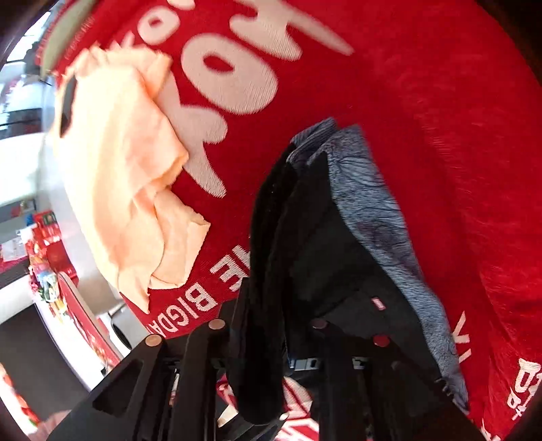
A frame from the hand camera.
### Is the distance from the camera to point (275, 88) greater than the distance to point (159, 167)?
No.

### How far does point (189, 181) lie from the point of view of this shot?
The camera is 7.5 inches from point (189, 181).

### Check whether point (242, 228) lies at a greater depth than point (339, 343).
Yes.

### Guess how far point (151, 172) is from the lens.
Roughly 7.6 inches.

